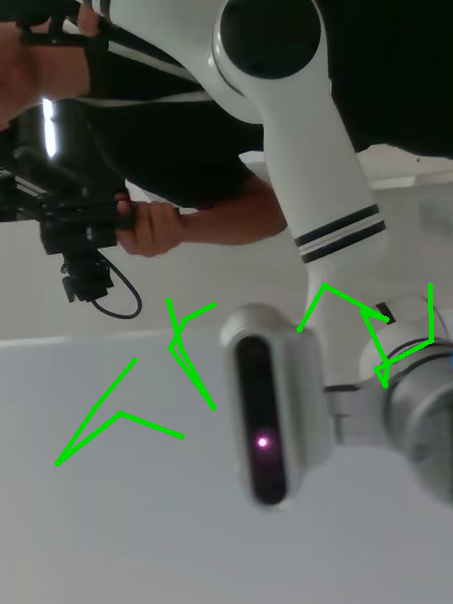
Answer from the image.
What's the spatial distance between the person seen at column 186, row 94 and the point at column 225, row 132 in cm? 7.4 centimeters
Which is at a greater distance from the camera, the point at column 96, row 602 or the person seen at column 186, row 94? the person seen at column 186, row 94
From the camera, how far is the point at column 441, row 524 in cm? 72.8 centimeters
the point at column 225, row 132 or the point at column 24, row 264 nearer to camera the point at column 225, row 132
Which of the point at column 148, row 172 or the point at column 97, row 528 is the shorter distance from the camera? the point at column 97, row 528
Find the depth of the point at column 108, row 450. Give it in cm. 77.1 centimeters
